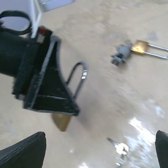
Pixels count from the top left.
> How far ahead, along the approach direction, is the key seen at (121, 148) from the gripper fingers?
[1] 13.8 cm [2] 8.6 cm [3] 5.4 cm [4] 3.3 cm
2
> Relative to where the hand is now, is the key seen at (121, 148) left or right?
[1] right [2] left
1
